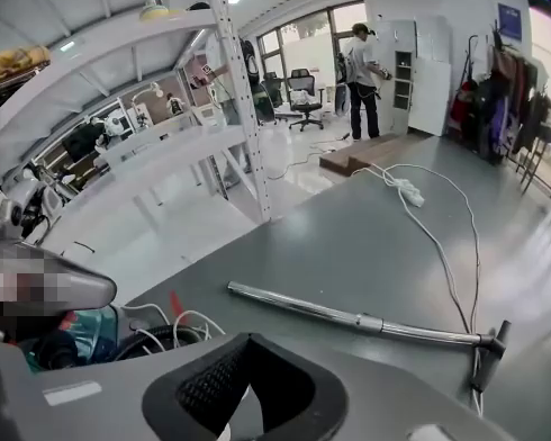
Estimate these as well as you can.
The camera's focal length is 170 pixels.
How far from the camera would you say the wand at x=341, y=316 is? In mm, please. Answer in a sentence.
The camera is separated from the wand at x=341, y=316 by 400 millimeters.
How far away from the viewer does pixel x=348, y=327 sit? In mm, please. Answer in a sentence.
Seen from the camera, pixel x=348, y=327 lies at a depth of 384 millimeters.
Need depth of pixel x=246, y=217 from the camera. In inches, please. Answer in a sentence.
From the viewpoint of this photo, pixel x=246, y=217 is 38 inches away.
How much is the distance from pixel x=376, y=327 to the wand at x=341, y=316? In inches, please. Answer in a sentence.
In the real scene, pixel x=376, y=327 and the wand at x=341, y=316 are separated by 4 inches, point to point.
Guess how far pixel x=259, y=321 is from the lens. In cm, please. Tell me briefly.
Along the camera's viewing axis, pixel x=259, y=321 is 42 centimeters out.
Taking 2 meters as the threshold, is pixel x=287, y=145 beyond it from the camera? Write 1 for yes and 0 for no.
1
